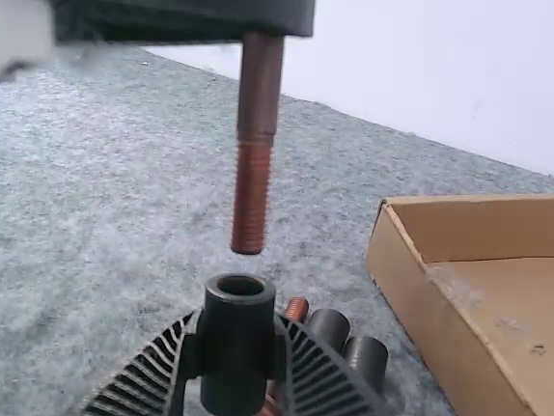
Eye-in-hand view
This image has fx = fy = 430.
Query: What is the true length of the copper bolt near [263, 50], not its size in pixels?
Result: I make the copper bolt near [263, 50] about 51 mm.
Query: Tell me the distance from the camera to the cardboard box.
Result: Close to 252 mm.
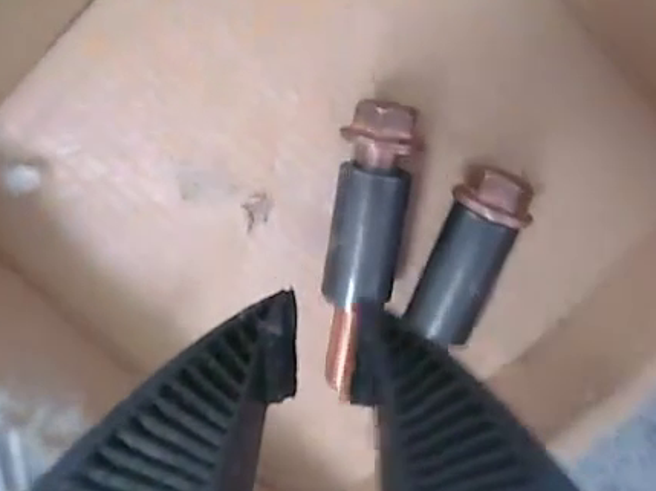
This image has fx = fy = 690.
Query: Tell me the distance from the camera to the copper hex-head bolt near [494, 193].
Result: Close to 161 mm.
